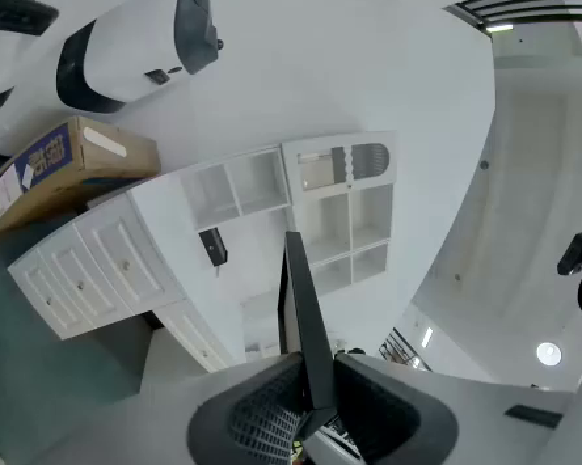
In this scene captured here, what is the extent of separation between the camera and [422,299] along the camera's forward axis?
4.585 m

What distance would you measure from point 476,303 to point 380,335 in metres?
3.623

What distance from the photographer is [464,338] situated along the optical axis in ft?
10.763

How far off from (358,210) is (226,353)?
1198mm

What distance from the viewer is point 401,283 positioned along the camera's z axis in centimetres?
178.3

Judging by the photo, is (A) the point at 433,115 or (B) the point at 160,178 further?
(A) the point at 433,115

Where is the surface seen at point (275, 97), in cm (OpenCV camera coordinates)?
(-10.2, -75.1, 101.9)

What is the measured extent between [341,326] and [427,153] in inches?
69.15

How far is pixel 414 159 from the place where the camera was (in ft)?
4.381

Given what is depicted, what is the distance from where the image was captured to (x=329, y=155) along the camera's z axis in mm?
936

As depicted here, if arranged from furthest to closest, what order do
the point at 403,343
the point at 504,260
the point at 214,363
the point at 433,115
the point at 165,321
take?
1. the point at 403,343
2. the point at 504,260
3. the point at 433,115
4. the point at 214,363
5. the point at 165,321

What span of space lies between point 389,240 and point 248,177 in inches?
38.66

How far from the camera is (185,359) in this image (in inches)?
43.82

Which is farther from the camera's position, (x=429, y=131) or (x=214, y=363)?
(x=429, y=131)

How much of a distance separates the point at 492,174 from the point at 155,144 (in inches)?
192.78

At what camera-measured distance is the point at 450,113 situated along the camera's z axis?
4.158 feet

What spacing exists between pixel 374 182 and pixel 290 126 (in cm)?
57.3

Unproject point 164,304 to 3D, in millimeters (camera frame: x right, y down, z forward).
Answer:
(-449, 237, 620)

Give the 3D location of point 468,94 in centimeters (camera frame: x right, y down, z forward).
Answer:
(158.2, -138.2, 124.1)

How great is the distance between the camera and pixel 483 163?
2.777 metres

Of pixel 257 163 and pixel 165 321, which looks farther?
pixel 257 163

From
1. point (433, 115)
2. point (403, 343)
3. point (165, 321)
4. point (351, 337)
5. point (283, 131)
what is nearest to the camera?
point (165, 321)

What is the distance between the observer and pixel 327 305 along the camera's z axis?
157.7cm
